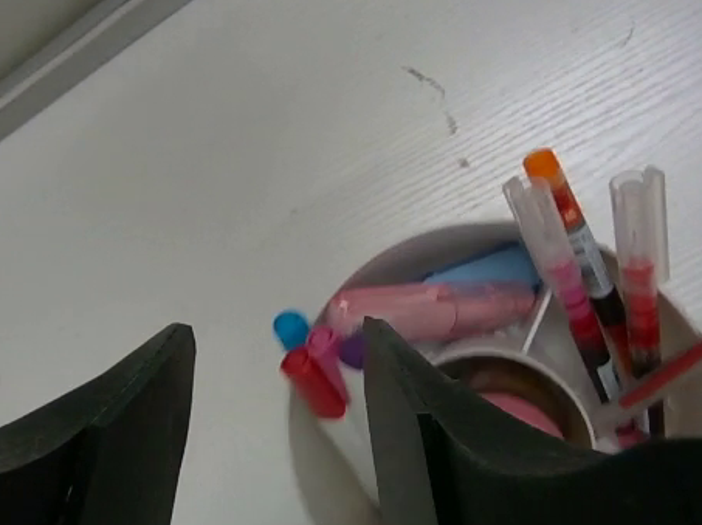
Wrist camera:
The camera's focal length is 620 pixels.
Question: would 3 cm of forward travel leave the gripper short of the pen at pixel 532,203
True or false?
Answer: true

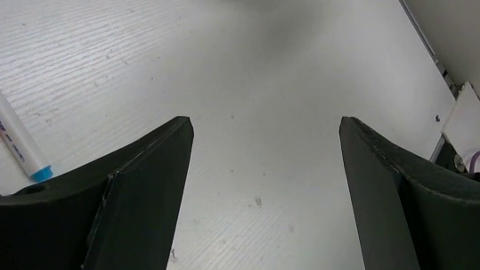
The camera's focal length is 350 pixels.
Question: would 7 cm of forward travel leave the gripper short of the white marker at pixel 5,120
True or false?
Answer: false

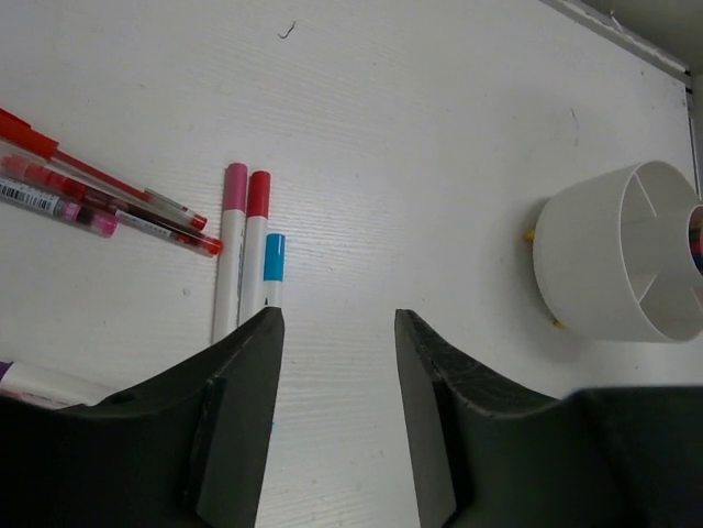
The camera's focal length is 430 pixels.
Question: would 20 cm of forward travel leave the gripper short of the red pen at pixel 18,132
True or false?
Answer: false

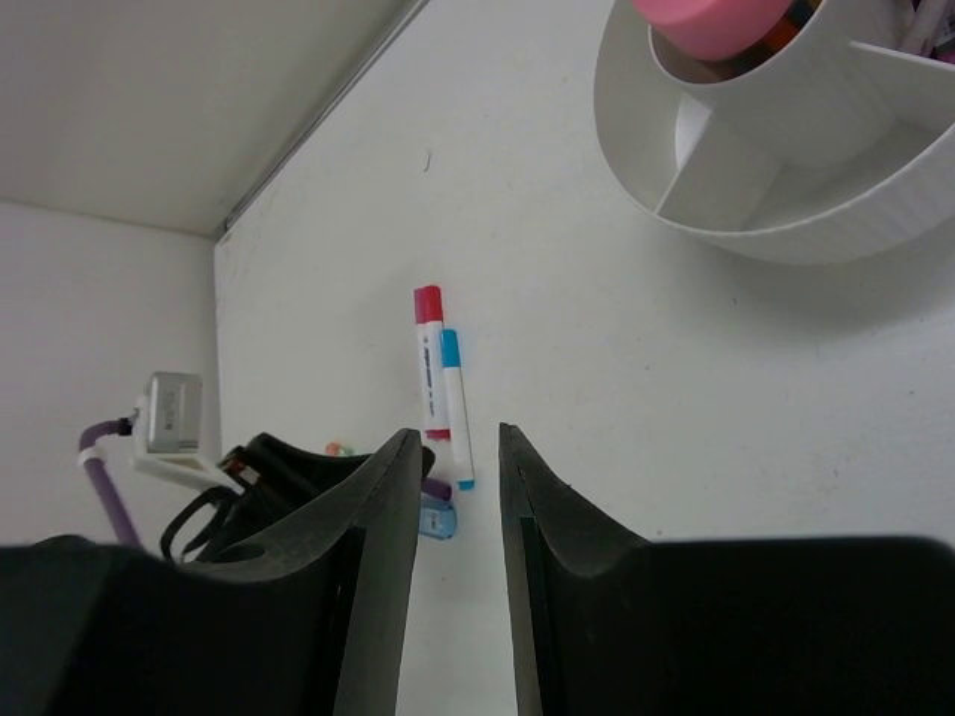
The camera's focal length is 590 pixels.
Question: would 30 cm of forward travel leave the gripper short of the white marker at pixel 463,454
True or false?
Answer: false

